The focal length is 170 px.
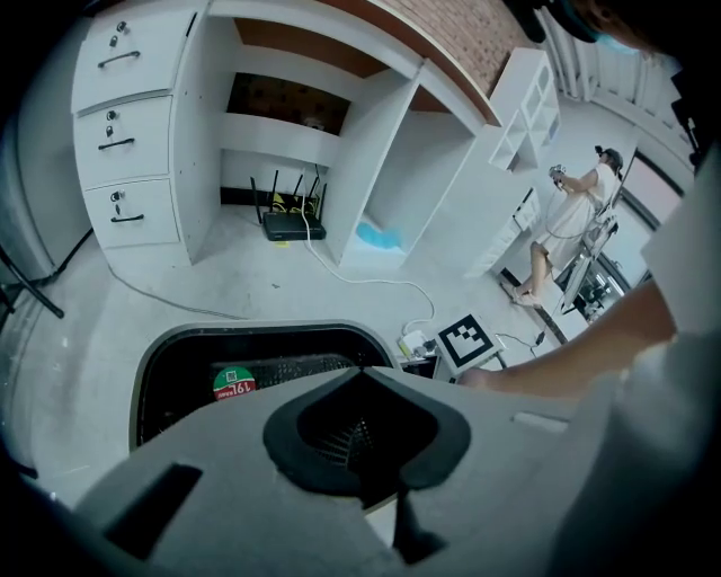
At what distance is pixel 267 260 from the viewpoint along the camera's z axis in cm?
54.2

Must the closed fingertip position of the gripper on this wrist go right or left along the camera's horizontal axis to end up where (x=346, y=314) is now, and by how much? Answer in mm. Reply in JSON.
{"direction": "left", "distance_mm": 47}

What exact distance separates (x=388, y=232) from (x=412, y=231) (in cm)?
11.3

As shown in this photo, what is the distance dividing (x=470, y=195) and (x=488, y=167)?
0.237 meters

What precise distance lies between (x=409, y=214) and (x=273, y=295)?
66.1 centimetres

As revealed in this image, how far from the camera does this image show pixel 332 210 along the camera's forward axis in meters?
0.690

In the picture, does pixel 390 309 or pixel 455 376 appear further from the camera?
pixel 390 309

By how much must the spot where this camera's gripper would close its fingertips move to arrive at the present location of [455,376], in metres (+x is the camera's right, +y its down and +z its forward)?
(0.106, 0.058, 0.060)

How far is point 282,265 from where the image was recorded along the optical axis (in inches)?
21.74

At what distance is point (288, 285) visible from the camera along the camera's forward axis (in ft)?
1.649

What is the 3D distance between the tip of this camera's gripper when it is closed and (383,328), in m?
0.421

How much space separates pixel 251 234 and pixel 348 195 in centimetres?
41.7

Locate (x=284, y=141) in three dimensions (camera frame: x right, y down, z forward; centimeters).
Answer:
(-31.7, -60.0, 55.9)

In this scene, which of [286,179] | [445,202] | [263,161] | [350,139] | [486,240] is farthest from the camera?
[445,202]

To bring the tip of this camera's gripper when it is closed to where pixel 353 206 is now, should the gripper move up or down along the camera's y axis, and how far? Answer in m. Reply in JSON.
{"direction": "up", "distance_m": 0.314}

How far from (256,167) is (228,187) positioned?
175 mm

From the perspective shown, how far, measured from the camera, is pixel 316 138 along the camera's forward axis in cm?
59.9

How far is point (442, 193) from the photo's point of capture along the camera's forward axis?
585mm

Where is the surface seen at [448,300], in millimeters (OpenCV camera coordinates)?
(451, 88, 794)

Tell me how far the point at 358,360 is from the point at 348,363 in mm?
20

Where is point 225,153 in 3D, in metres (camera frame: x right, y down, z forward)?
(-0.589, -0.571, 0.521)

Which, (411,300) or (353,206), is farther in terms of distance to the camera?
(411,300)

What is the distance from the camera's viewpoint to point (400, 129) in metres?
0.709

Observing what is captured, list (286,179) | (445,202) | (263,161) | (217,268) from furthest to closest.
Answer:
(445,202) > (286,179) > (263,161) > (217,268)

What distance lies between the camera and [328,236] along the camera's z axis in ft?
2.421

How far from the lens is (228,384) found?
0.153 m

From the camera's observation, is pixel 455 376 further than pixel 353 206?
No
